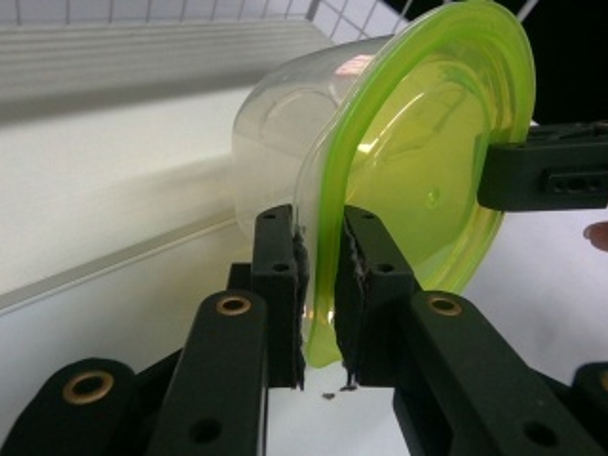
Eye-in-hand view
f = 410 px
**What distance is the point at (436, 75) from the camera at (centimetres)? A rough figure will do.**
13 centimetres

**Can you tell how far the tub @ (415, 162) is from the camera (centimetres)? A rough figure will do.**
14 centimetres

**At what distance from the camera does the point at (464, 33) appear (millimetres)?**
110 millimetres

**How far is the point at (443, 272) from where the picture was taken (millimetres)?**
169 millimetres

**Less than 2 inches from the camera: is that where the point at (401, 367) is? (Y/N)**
N

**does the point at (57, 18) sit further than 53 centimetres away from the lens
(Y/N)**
N

